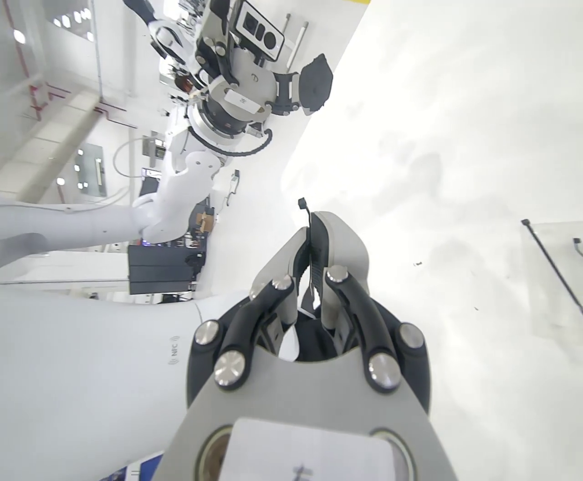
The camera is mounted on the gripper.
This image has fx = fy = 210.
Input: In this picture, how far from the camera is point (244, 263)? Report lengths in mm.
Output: Roughly 2819 mm from the viewpoint.
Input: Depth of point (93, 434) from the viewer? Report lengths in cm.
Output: It's 22.1 cm away.
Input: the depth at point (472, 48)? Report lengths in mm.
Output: Somewhere near 262 mm.
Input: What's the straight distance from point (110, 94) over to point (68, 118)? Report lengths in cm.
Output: About 108.8 cm, straight-line.
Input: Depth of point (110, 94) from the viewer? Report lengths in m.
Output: 5.076 m from the camera.
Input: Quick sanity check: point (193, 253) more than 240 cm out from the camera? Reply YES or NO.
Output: YES
